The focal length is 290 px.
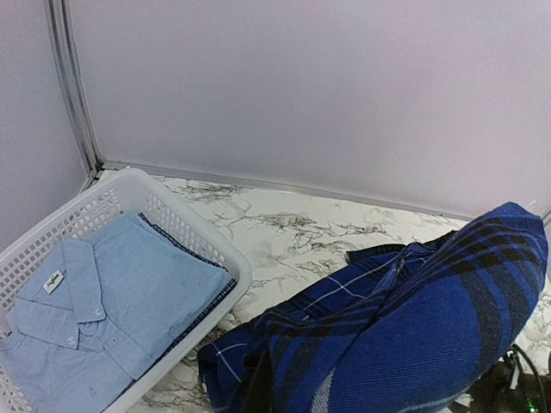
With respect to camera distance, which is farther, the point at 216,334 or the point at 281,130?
the point at 281,130

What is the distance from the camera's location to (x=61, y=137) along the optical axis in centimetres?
43.2

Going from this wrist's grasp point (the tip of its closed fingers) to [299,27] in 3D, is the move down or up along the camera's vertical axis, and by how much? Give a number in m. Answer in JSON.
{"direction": "up", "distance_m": 0.315}

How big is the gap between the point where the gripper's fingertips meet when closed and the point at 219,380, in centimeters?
23.8

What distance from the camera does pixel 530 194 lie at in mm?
560

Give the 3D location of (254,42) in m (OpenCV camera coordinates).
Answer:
(-0.039, -0.249, 0.376)

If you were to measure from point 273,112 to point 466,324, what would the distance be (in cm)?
44.8

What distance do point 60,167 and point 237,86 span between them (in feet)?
1.225

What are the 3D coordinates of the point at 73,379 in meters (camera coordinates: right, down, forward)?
(-0.217, 0.175, 0.216)

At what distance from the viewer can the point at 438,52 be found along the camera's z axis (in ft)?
1.173

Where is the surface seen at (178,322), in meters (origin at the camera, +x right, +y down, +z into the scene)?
(-0.103, 0.111, 0.267)

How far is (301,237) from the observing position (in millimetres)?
498

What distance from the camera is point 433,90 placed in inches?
16.10

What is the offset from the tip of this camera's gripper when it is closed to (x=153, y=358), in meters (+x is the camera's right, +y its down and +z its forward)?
(-0.125, 0.089, 0.147)

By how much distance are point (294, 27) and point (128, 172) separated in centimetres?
31.9

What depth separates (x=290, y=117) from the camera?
1.550 ft

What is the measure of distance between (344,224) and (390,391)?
1.570 ft

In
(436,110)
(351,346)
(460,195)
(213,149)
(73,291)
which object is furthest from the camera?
(460,195)

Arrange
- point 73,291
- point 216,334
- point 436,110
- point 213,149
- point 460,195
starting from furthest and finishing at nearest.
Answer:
point 460,195 > point 213,149 > point 436,110 > point 216,334 > point 73,291

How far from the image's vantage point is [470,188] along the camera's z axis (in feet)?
1.851

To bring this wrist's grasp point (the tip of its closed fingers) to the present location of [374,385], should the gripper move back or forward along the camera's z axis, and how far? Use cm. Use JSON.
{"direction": "back", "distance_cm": 2.5}

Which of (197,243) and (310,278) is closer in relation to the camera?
(197,243)

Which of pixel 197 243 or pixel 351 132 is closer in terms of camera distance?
pixel 197 243

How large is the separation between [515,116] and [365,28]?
1.140 feet

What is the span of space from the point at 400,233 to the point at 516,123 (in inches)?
13.26

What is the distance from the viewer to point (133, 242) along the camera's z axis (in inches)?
14.39

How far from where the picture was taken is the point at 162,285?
323 mm
